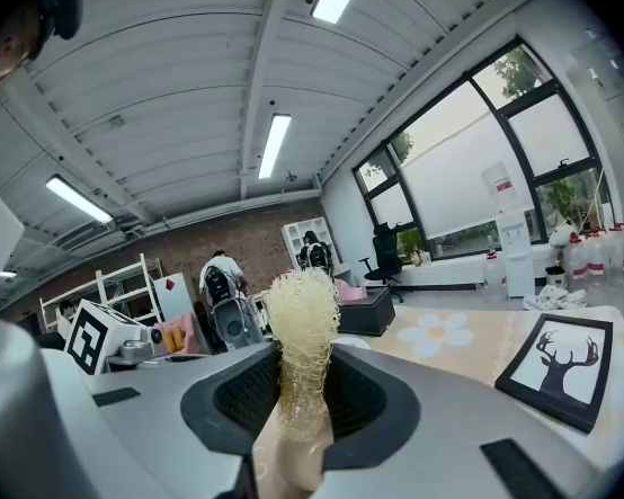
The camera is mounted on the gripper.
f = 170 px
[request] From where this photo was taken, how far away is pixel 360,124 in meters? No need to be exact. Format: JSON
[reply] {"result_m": 2.5}
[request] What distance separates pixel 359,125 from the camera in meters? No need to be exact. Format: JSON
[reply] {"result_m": 2.6}
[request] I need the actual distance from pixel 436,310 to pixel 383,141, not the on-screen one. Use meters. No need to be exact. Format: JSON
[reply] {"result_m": 3.2}
